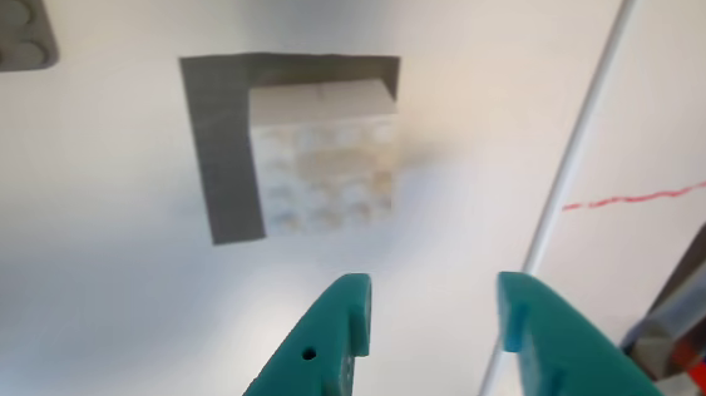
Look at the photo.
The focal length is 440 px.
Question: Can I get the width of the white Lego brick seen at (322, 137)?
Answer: 2.9 centimetres.

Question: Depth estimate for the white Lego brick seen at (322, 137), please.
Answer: 8.9 centimetres.

